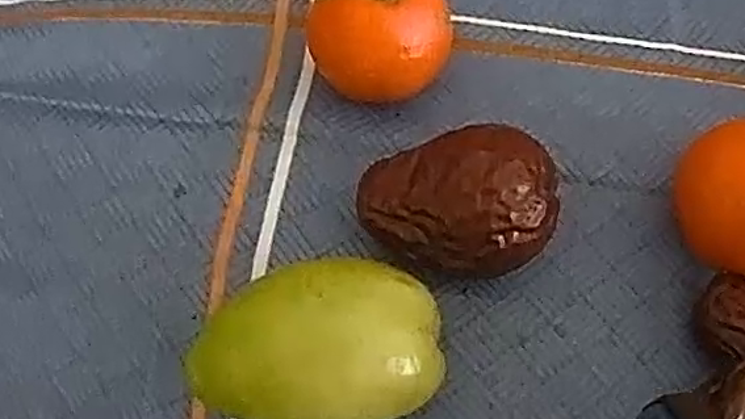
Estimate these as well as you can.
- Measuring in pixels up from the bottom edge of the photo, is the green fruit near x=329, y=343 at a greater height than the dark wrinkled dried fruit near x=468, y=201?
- no
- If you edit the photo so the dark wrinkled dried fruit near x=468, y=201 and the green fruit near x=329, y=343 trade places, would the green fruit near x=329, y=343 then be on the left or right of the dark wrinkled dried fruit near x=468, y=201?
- right
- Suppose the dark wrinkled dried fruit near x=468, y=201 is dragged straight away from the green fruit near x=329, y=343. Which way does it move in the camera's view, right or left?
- right
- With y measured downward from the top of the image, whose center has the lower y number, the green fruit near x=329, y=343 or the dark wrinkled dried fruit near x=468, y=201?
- the dark wrinkled dried fruit
